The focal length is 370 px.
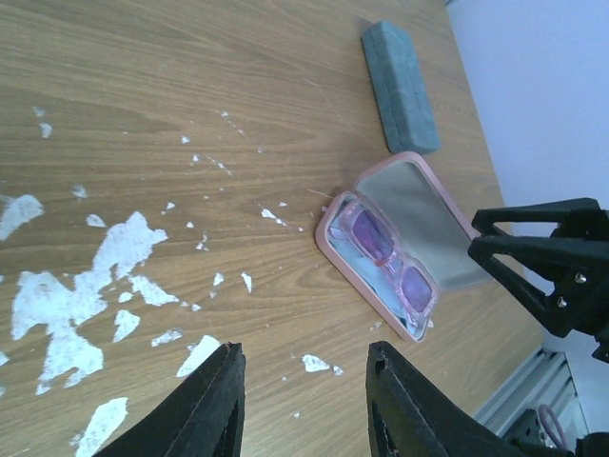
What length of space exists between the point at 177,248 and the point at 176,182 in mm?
47

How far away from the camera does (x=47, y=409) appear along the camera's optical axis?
183 mm

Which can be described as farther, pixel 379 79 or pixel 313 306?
pixel 379 79

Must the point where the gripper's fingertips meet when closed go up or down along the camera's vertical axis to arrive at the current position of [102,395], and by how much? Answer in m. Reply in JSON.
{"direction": "down", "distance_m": 0.054}

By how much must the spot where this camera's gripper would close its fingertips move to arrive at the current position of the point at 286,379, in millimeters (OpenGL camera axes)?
(-13, -75, -182)

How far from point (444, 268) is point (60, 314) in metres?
0.331

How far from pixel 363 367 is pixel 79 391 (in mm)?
223

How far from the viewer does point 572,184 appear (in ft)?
2.073

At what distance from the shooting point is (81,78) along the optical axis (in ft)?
0.752

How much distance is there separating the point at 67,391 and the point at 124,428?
3.7 cm

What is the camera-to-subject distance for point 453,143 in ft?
1.862

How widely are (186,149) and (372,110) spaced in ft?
0.832

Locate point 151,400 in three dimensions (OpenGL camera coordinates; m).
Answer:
(-0.087, -0.097, -0.214)

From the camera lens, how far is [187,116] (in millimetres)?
274

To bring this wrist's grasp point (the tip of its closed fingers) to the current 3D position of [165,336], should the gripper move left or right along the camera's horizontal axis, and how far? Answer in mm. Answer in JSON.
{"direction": "left", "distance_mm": 85}

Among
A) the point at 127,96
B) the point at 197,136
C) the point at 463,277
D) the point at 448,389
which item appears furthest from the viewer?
the point at 448,389

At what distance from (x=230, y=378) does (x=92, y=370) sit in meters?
0.155

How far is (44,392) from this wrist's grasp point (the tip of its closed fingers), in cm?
16.3

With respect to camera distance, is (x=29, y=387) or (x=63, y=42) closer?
(x=29, y=387)

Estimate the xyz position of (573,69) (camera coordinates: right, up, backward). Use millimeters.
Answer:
(453, 274, -619)

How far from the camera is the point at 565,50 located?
624 millimetres

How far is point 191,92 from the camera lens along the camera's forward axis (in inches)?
11.04

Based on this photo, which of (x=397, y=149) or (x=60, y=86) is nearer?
(x=60, y=86)

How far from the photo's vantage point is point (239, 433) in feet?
0.307

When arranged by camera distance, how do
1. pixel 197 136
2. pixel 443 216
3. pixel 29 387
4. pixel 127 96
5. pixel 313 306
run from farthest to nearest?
pixel 443 216
pixel 313 306
pixel 197 136
pixel 127 96
pixel 29 387

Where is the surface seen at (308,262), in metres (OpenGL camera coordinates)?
(0.005, -0.025, -0.319)

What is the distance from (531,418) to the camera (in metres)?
0.507
